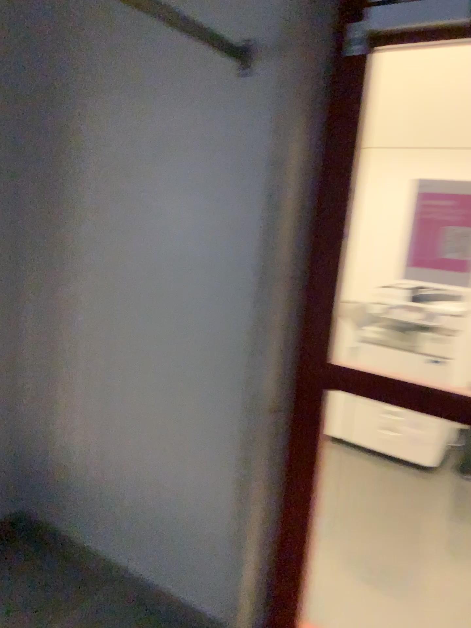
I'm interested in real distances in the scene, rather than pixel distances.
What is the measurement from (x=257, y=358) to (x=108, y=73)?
1.16 m

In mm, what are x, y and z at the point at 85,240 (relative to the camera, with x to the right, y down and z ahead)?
(-582, -261, 2035)

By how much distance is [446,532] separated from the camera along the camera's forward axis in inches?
109

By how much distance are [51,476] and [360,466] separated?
2013 mm

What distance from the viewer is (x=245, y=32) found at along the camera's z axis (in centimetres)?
158

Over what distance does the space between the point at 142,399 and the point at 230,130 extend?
102cm

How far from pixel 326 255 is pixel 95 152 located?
97 centimetres

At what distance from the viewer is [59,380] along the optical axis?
86.5 inches

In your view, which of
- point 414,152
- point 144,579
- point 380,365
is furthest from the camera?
point 414,152

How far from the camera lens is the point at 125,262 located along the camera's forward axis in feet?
6.36

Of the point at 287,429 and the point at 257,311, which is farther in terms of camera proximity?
the point at 287,429

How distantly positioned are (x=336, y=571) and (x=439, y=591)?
0.45 m

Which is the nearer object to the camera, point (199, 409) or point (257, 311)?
point (257, 311)

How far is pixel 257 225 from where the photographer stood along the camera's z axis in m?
1.61

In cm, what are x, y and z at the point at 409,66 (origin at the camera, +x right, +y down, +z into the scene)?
(131, -181, 390)

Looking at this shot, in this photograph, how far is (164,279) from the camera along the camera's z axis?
6.07 feet

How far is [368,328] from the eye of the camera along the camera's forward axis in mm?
3588

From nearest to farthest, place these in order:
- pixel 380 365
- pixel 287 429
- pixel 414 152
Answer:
pixel 287 429 < pixel 380 365 < pixel 414 152

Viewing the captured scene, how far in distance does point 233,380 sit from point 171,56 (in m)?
1.10

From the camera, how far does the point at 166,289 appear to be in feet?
6.07

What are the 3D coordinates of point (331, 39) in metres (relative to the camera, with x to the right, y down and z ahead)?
(0.29, -0.81, 1.56)

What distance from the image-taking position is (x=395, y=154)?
399 cm

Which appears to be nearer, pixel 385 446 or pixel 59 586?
pixel 59 586
